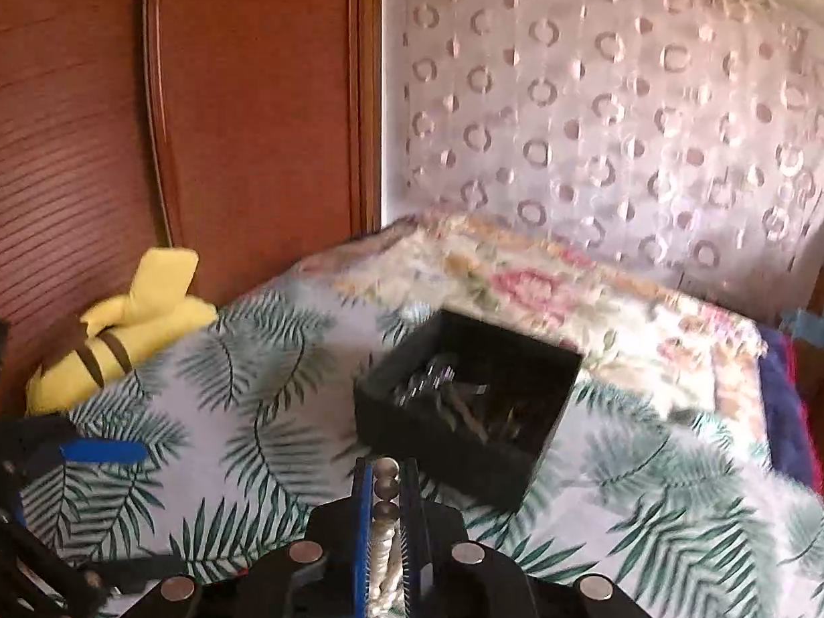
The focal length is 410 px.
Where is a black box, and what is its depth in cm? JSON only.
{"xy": [493, 473], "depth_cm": 23.2}
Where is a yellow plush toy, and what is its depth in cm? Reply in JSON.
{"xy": [128, 327], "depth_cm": 59.3}
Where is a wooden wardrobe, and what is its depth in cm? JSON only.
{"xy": [158, 58], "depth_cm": 57.9}
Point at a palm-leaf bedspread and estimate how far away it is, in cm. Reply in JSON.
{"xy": [244, 415], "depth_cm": 32.7}
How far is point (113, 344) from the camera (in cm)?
56.3
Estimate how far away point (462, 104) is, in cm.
176.5
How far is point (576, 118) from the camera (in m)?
1.509
